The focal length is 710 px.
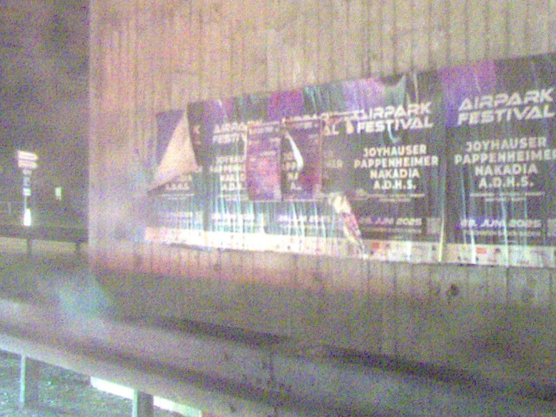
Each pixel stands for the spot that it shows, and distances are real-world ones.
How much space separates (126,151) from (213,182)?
0.89 metres

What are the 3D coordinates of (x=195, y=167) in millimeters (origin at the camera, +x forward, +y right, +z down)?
(4392, -480, -242)

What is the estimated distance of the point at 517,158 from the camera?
2.79m

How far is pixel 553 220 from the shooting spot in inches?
105

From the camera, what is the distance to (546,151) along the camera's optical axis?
2697 millimetres

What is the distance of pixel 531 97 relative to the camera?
2767 millimetres

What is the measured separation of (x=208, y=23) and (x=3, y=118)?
32470mm

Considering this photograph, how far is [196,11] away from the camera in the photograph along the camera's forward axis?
430 centimetres

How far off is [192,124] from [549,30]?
232 centimetres

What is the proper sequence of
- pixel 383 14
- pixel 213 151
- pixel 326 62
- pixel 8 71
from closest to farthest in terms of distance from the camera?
pixel 383 14 < pixel 326 62 < pixel 213 151 < pixel 8 71

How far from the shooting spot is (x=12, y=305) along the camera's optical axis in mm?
9653

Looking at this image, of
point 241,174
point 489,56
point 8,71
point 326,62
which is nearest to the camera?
point 489,56

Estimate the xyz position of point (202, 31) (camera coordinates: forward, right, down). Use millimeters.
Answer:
(4305, -436, -1022)

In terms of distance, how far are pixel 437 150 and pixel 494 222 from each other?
0.42 meters

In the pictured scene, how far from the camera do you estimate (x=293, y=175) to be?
12.2 ft

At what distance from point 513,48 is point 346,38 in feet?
3.08

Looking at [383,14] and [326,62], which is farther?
[326,62]

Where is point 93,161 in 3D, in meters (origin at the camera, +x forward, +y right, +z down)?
(5.24, -1.27, -0.33)

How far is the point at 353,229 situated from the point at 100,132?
245cm

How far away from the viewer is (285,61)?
12.4 ft

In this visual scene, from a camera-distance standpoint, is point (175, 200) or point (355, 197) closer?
point (355, 197)

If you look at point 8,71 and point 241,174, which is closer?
point 241,174

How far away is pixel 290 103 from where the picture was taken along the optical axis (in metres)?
3.76
